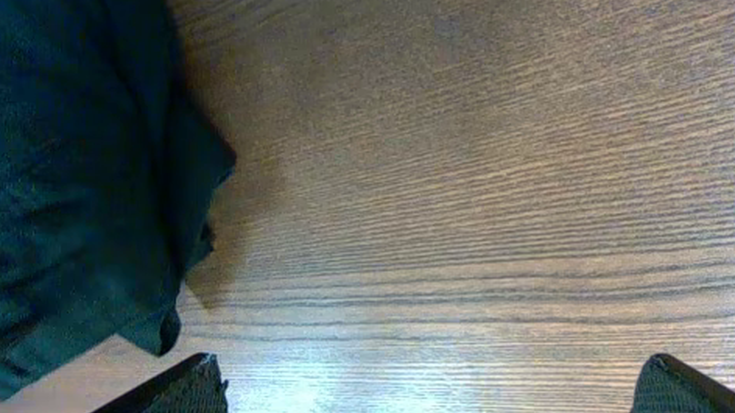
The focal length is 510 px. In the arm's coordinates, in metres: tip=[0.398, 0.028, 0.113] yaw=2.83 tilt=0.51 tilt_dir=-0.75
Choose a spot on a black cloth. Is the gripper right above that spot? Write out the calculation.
Black cloth: at (86, 161)
Where the gripper would land: (570, 221)
Offset right in the image ≈ -0.210 m
Offset up in the image ≈ 0.019 m
Image right, in the arm's axes = (cos(yaw), sin(yaw)) = (cos(2.83), sin(2.83)) = (-0.952, 0.307)
Image up, in the arm's axes = (-sin(yaw), cos(yaw)) = (-0.307, -0.952)
Move = offset right · image right + offset up · image up = -0.210 · (-0.952, 0.307) + 0.019 · (-0.307, -0.952) = (0.194, -0.083) m
Target = tip + move = (0.398, 0.028) + (0.194, -0.083) = (0.592, -0.055) m
Distance to move = √(0.194² + (-0.083)²) = 0.211 m
Lined up (within 0.02 m)? 0.211 ≥ 0.02, so no
